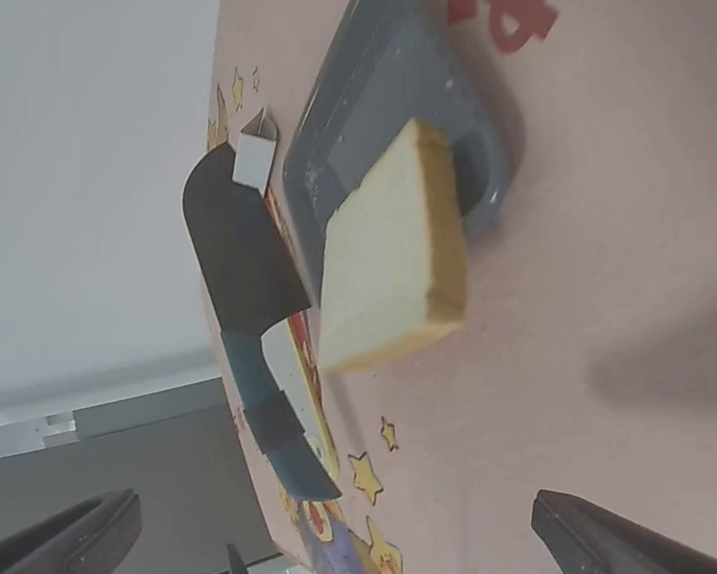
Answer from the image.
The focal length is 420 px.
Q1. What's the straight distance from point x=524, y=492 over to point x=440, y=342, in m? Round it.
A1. 0.06

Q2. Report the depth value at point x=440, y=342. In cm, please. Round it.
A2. 16

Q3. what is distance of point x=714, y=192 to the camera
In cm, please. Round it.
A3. 7

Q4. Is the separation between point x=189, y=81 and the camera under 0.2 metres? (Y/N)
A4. N.

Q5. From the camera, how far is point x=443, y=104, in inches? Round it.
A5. 5

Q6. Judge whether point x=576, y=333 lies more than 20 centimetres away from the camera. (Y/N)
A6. N.

